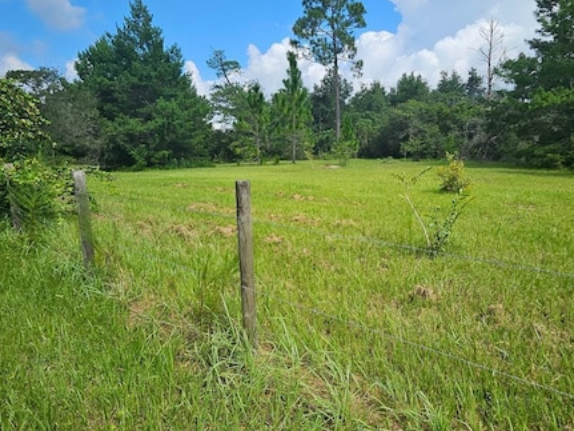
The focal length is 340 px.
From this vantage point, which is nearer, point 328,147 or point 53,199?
point 53,199

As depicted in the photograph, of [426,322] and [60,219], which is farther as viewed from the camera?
[60,219]

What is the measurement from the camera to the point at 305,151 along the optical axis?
1250 inches

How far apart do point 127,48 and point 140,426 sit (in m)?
37.2

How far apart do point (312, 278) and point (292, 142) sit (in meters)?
28.8

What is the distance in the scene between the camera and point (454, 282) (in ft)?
9.74

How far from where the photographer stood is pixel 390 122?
36.3 m

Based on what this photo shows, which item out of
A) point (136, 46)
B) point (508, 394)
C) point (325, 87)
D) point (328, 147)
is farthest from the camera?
point (325, 87)

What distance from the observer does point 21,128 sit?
5400mm

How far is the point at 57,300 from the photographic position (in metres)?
2.88

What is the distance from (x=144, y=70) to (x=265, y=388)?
114 feet

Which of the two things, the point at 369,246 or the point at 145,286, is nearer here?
the point at 145,286

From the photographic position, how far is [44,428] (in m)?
1.68

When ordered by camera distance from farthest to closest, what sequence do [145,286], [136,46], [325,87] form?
[325,87]
[136,46]
[145,286]

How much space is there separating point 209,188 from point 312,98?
142 feet

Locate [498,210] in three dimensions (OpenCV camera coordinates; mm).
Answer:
(4066, -103, 6163)

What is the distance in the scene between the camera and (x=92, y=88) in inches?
1278

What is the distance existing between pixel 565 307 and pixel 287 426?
7.51ft

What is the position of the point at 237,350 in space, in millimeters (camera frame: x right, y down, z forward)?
(-269, 778, 2070)

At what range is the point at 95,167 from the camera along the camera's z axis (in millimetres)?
5056

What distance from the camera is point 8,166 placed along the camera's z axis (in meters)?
4.51

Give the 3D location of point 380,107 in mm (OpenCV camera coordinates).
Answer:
(15304, -17446, 53713)

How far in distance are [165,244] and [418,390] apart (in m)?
3.47
